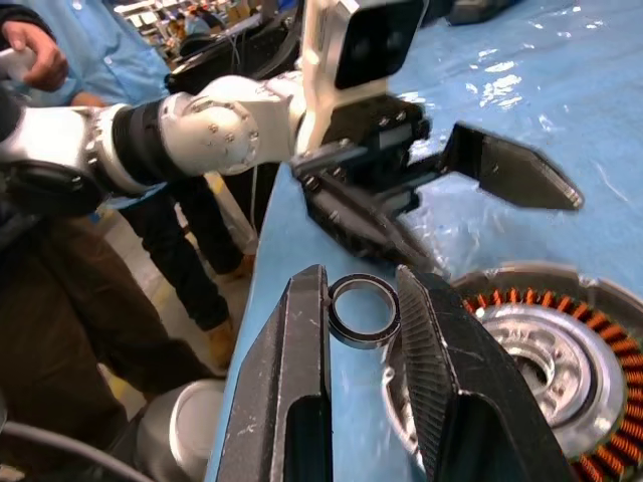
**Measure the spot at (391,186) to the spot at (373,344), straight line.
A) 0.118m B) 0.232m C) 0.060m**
A) 0.118m

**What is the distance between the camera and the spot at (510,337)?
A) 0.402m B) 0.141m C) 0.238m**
B) 0.141m

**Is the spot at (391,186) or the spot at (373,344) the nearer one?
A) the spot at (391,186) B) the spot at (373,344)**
B) the spot at (373,344)

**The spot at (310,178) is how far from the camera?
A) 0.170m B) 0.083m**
A) 0.170m

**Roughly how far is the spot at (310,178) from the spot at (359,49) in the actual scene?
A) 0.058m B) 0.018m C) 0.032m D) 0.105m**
A) 0.058m

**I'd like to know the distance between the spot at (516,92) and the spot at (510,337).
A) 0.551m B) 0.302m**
B) 0.302m

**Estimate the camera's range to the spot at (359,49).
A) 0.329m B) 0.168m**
B) 0.168m

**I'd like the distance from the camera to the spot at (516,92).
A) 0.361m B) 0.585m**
A) 0.361m

